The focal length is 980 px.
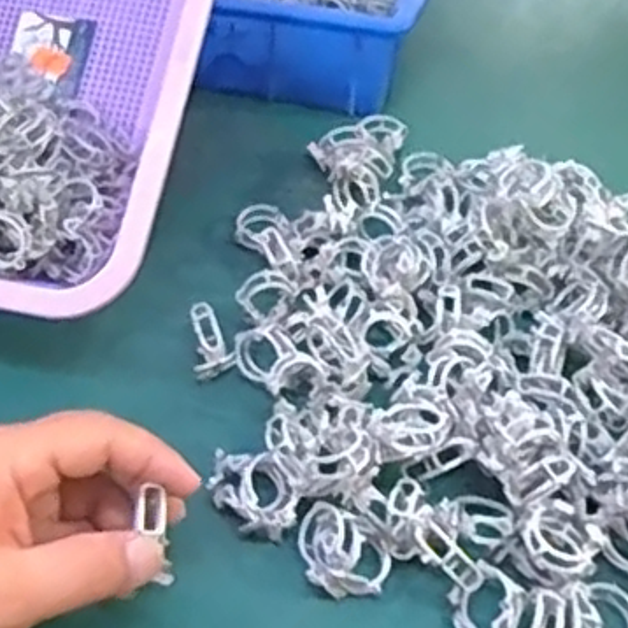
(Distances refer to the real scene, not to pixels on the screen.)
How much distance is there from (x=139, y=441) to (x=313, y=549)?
0.296 ft

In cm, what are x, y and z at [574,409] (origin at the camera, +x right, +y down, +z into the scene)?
(10.3, 3.7, 41.8)

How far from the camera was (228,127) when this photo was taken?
20.88 inches

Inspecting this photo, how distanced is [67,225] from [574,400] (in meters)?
0.223

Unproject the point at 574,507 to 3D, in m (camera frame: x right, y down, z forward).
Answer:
(0.096, 0.071, 0.393)

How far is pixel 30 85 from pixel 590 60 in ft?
1.113

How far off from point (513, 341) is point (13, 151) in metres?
0.239

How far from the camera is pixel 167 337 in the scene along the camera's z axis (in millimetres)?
454

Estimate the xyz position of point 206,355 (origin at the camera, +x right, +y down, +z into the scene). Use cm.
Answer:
(-4.9, 1.8, 43.8)

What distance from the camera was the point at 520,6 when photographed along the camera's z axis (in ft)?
2.078

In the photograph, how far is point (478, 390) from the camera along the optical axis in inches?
16.67

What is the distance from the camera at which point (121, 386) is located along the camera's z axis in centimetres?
43.6

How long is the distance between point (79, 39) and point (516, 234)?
244mm

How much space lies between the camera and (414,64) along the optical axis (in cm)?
58.7

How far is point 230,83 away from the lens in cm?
55.0

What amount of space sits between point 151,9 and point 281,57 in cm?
7.5

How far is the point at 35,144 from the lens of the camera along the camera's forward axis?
16.59 inches

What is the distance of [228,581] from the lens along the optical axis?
1.276ft
